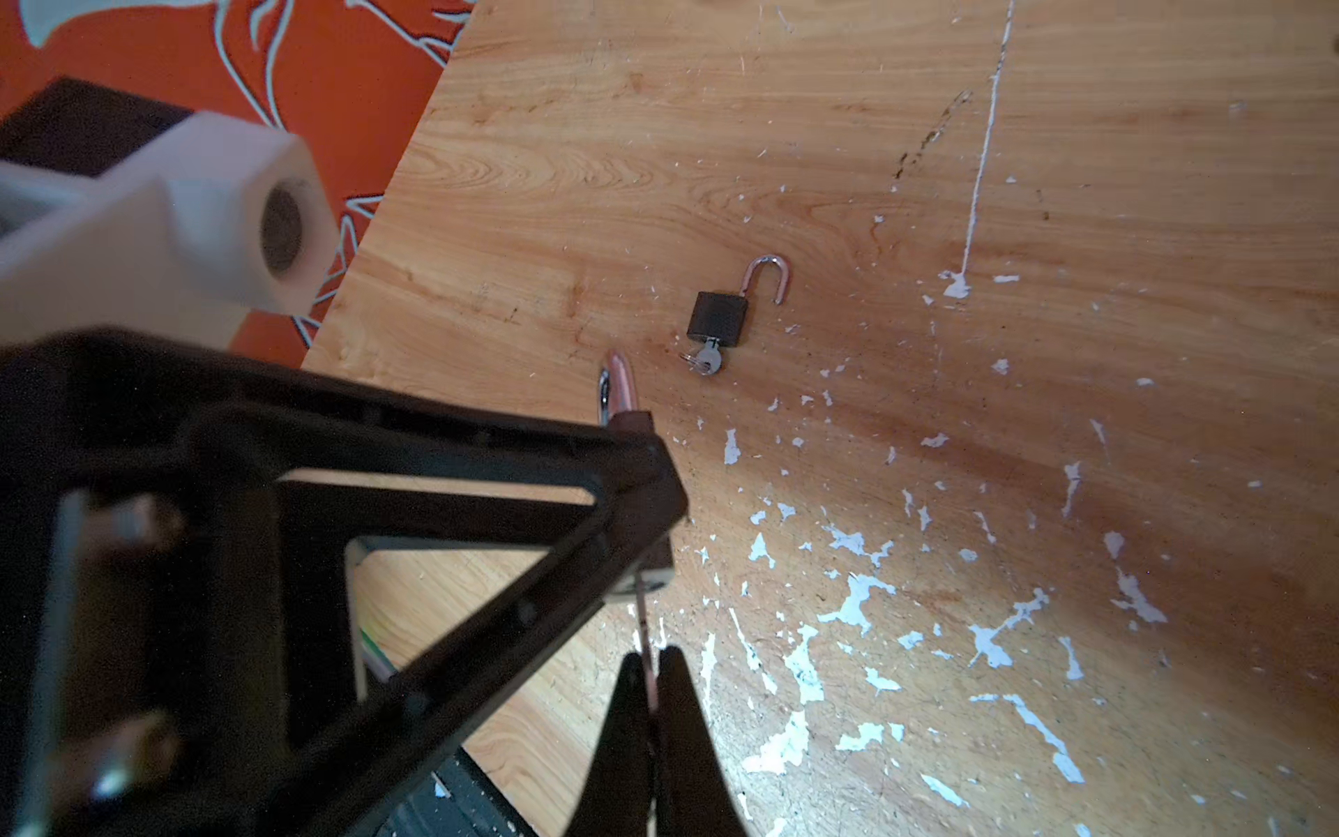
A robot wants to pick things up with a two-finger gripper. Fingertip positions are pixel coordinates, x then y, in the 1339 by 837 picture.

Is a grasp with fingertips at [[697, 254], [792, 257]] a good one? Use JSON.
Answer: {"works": false, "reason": "slips"}

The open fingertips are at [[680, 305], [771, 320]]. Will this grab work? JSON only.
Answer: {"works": true}

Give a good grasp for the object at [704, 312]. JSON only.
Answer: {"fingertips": [[686, 305], [764, 322]]}

